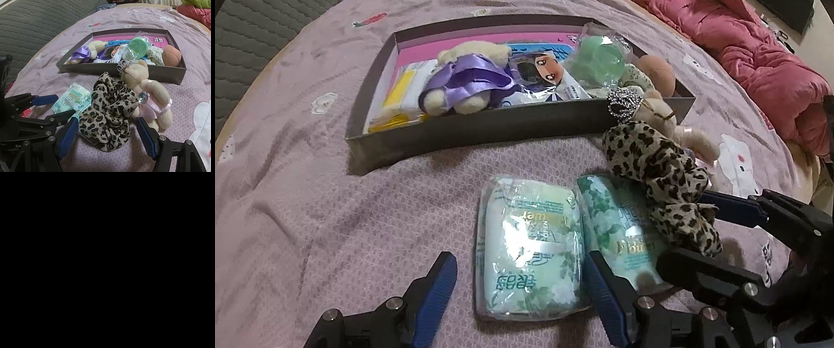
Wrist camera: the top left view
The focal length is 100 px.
> Along the viewing direction, how far away is the tiara-wearing bear at 147,93?
1) 12.0 centimetres 2) 7.1 centimetres 3) 2.5 centimetres 4) 4.3 centimetres
1) 12.0 centimetres
> Estimate depth: the grey box at 165,74.
1) 22.8 centimetres 2) 14.3 centimetres 3) 36.3 centimetres 4) 57.8 centimetres
2) 14.3 centimetres
> Between the surface at 127,38 and the leopard-print scrunchie at 108,110, which is further from where the shot was taken?
1) the surface at 127,38 2) the leopard-print scrunchie at 108,110
1) the surface at 127,38
> Depth to the surface at 115,60, please.
1) 18.6 centimetres 2) 34.7 centimetres
1) 18.6 centimetres
> What's the z-distance of the surface at 114,112 from the camera?
1) 5.1 centimetres 2) 10.7 centimetres
2) 10.7 centimetres
> Guess how far the surface at 56,111 is from the lens.
1) 25.8 centimetres 2) 16.1 centimetres
2) 16.1 centimetres
> Please determine how far apart the leopard-print scrunchie at 108,110 and the surface at 115,60 are.
1) 11.1 centimetres 2) 24.2 centimetres
1) 11.1 centimetres
> how far away is the surface at 156,51 from the camera in this shot
1) 33.3 centimetres 2) 16.8 centimetres
2) 16.8 centimetres
